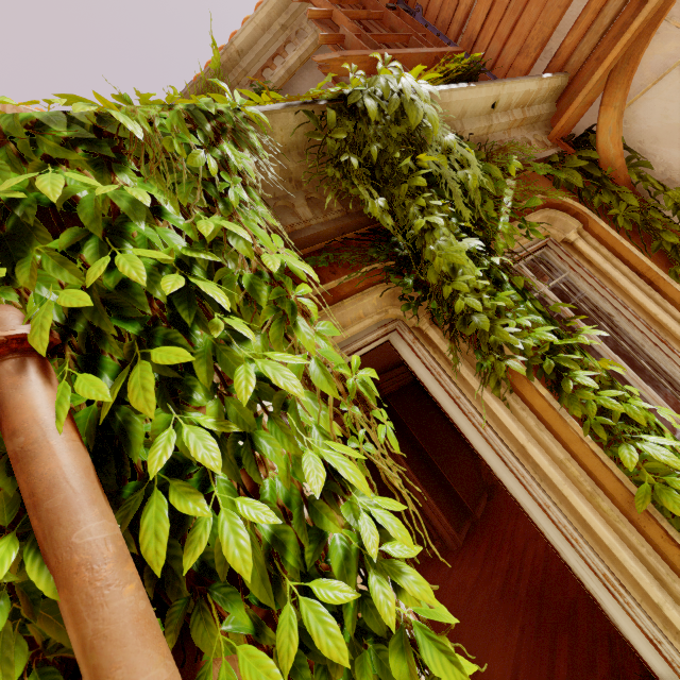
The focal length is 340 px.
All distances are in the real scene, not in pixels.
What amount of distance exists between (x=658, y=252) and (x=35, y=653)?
16.3 ft

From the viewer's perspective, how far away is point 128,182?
143 cm

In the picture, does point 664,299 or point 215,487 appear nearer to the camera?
point 215,487

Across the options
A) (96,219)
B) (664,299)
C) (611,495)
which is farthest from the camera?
(664,299)

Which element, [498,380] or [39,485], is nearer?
[39,485]

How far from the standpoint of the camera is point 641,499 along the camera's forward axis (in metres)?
1.90

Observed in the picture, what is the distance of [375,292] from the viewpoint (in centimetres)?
239

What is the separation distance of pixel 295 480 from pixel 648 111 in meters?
5.18

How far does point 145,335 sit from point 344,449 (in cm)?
84

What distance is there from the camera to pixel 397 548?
1.25m

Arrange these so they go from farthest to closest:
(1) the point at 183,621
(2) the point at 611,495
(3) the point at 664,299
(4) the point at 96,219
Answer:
1. (3) the point at 664,299
2. (2) the point at 611,495
3. (4) the point at 96,219
4. (1) the point at 183,621

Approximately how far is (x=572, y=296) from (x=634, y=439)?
1.75 m

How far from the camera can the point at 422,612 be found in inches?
48.1

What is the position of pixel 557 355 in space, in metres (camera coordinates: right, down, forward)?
(1.39, 0.10, 2.18)

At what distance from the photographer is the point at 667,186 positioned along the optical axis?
3529 mm

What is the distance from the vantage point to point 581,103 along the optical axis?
3402mm

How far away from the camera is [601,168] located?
3.55 m

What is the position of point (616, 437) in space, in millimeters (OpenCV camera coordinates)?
(1658, 582, 2037)

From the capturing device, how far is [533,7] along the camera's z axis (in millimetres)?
3543

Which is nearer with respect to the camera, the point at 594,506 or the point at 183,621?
the point at 183,621

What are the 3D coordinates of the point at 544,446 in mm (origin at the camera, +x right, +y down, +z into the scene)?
(1298, 678, 2158)

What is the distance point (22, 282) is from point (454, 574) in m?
7.21

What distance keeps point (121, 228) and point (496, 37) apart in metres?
4.79
